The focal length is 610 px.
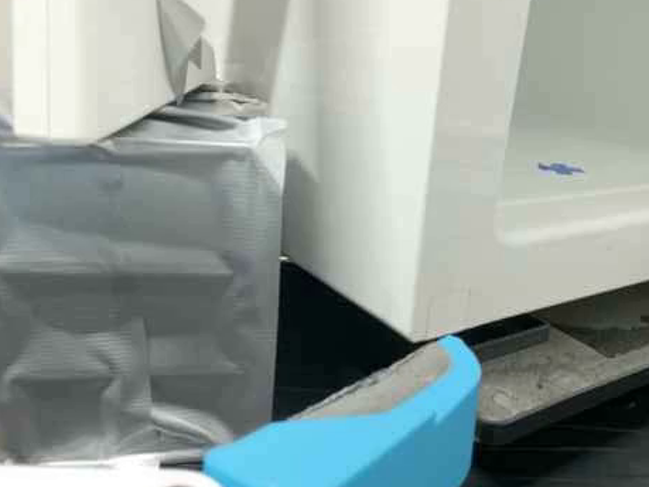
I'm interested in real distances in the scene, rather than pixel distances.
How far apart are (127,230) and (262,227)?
0.130 feet

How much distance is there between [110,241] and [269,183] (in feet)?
0.168

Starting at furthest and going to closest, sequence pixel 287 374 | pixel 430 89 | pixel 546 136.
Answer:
pixel 546 136 → pixel 287 374 → pixel 430 89

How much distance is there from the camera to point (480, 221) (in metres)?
0.213

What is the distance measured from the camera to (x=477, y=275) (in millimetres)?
221

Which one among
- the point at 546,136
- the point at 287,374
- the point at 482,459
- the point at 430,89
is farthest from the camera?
the point at 546,136

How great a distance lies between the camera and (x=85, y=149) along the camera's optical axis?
7.18 inches

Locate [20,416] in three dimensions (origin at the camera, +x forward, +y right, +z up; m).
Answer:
(0.215, -0.101, -0.058)

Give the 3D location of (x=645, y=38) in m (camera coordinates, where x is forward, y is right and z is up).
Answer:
(0.403, 0.213, 0.136)

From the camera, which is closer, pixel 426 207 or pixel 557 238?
pixel 426 207

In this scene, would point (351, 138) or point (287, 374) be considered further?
point (287, 374)

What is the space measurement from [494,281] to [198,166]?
0.114 meters

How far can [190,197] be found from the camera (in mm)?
189

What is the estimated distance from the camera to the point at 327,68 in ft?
0.771

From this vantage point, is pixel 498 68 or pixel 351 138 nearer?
pixel 498 68

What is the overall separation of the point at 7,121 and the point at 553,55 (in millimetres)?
398

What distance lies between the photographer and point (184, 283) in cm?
20.0

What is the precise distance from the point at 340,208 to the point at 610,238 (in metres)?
0.112

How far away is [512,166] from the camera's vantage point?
0.328 meters

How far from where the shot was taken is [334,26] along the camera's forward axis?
22.6 centimetres

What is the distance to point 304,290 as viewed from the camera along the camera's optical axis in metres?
0.326

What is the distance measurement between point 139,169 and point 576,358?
0.190m

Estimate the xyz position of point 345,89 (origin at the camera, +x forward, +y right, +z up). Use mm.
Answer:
(226, 8, 55)
